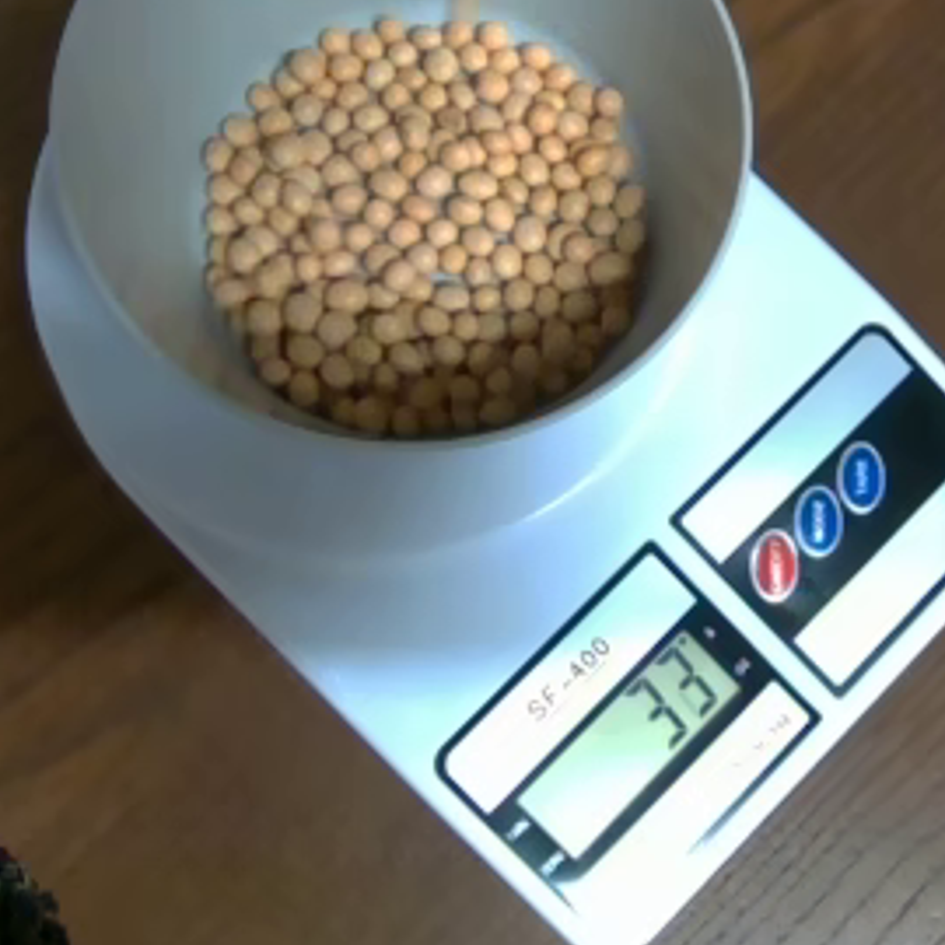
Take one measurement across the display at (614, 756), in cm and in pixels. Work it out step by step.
Real size: about 5.1 cm
Edges: (544, 827), (712, 659)
Size in the image = sqrt((712 - 544)^2 + (827 - 659)^2) = 238 px
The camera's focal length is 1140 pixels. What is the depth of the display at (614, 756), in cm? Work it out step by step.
Distance from the camera = focal length * real size / size in the image = 1140 * 5.1 / 238 = 24.4 cm
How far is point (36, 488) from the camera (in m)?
0.263
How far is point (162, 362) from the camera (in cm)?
18.3
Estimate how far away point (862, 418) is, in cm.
26.1
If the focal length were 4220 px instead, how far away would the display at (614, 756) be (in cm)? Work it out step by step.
Distance from the camera = focal length * real size / size in the image = 4220 * 5.1 / 238 = 90.4 cm
